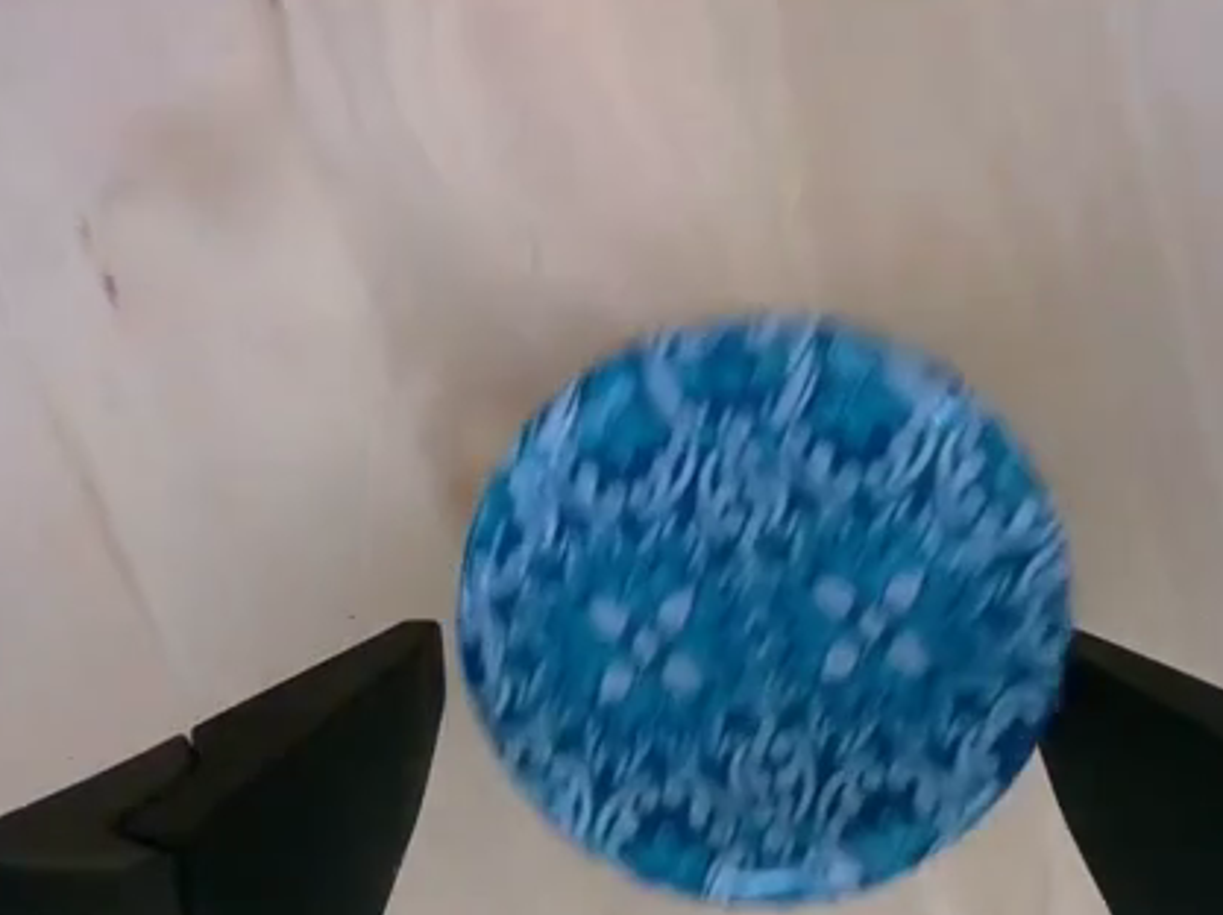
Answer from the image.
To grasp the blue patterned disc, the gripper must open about 6 centimeters.
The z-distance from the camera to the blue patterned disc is 9 centimeters.
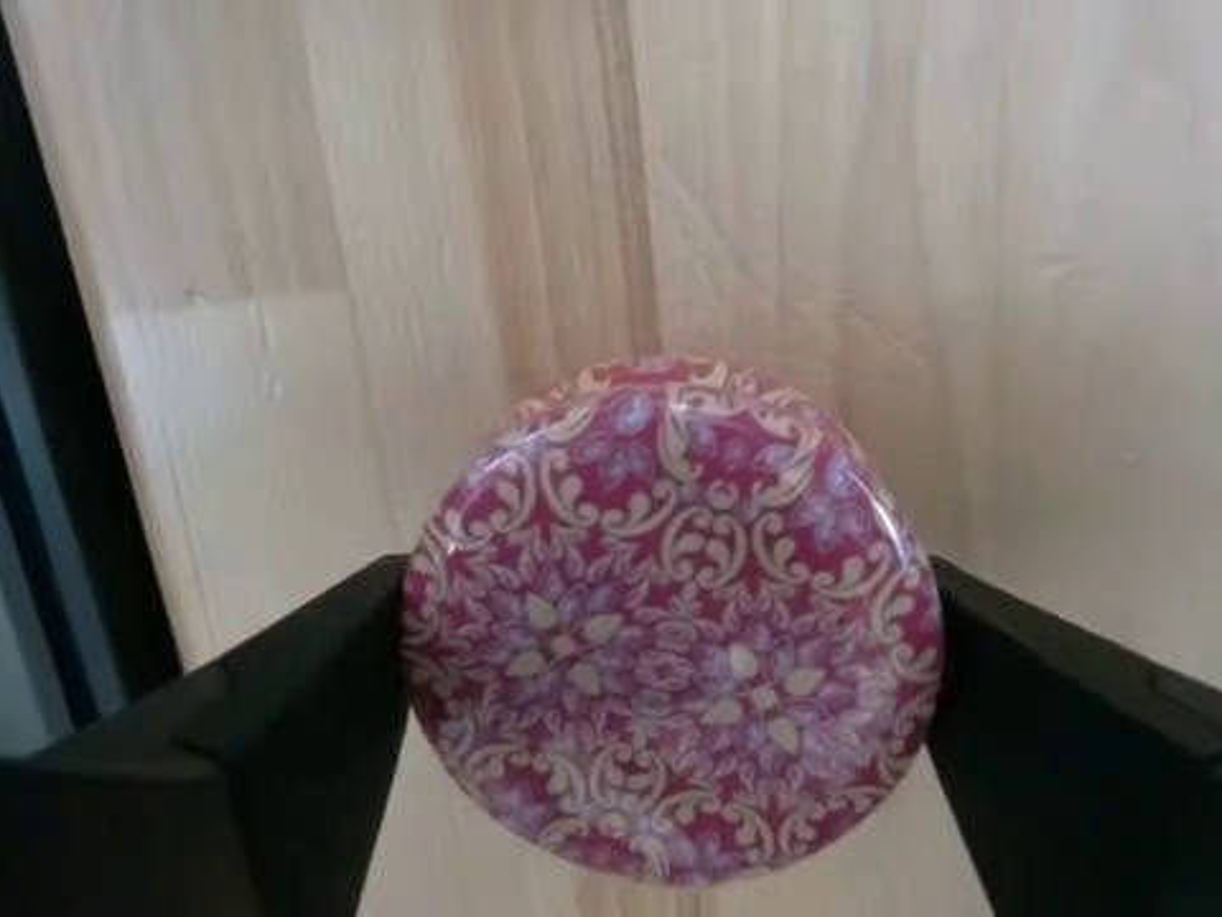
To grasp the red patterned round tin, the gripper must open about 6 centimeters.
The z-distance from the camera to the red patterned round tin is 9 centimeters.
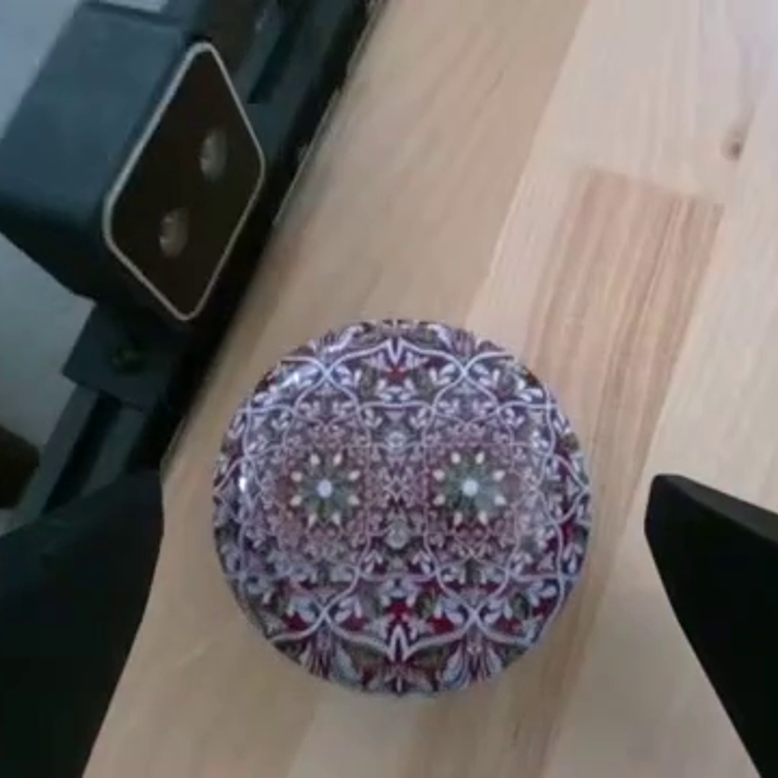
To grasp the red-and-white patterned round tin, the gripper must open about 6 centimeters.
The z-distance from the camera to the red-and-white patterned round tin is 11 centimeters.
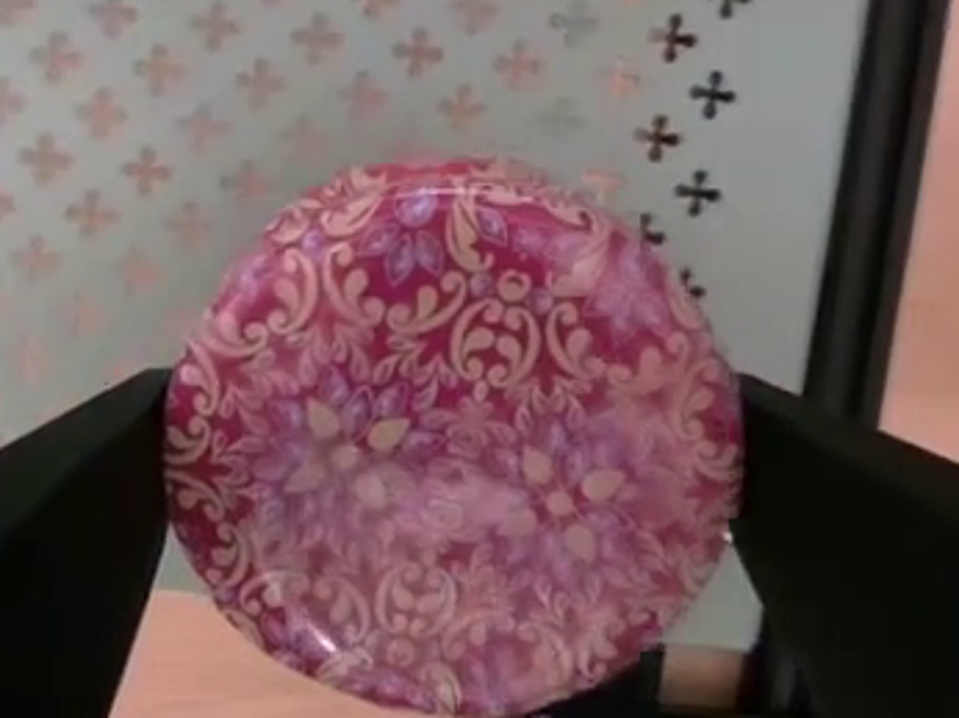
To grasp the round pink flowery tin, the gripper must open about 6 centimeters.
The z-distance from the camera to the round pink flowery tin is 9 centimeters.
